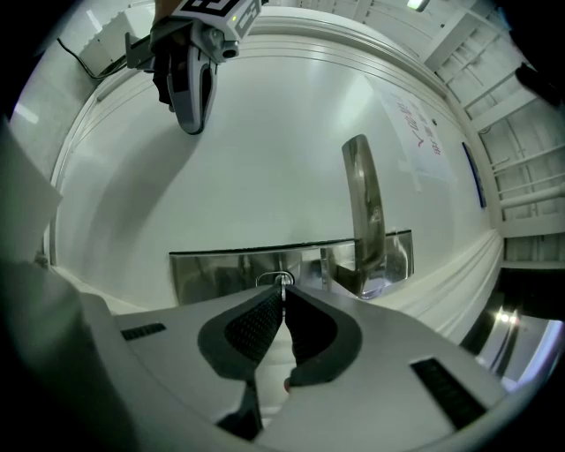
**What's the distance to the metal lock plate @ (221, 269) from the camera position, in cm? Leave out the unit.**
12.8

**Give the 3D distance separating the lever handle @ (364, 203) and the metal lock plate @ (221, 269). Use cm. Leave out the unit.**
14.5

**Please compare the key @ (277, 280) and the lever handle @ (364, 203) and say which is nearer to the camera.**
lever handle

**Hey, which is nearer the camera, point (381, 252) or point (309, 211)?**
point (381, 252)

**Give the depth of point (186, 196) relative to the camera. Use cm. Leave out the unit.**
14.3

**Let me know the depth of point (261, 154). Use cm. Leave out the unit.**
15.6

**Tell me the distance from the camera to point (366, 259). Use cm. Leave out the unit.**
8.6

**in the picture how much farther away point (348, 119) is than point (184, 182)
Use cm. Leave out the unit.**
3.2

